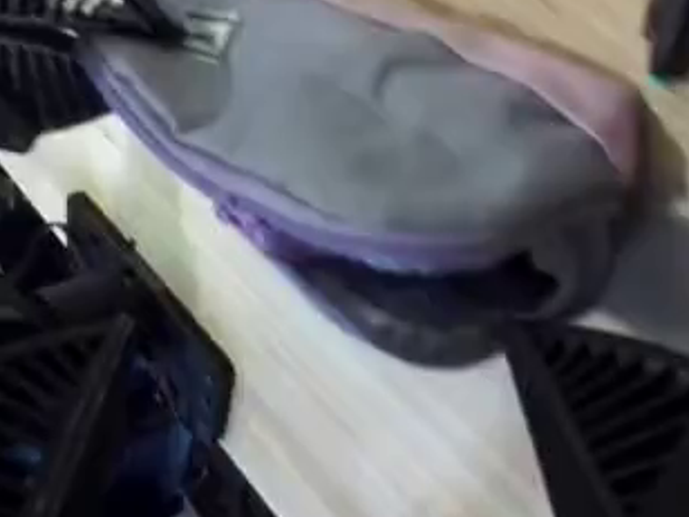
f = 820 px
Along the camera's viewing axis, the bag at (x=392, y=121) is 22.9 cm out.
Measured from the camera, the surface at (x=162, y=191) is 48.6 cm away.
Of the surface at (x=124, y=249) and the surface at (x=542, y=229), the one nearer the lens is the surface at (x=542, y=229).
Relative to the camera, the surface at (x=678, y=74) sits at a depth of 22.6 cm.
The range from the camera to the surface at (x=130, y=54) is 28.9 cm.
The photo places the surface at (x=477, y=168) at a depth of 21.3 cm.
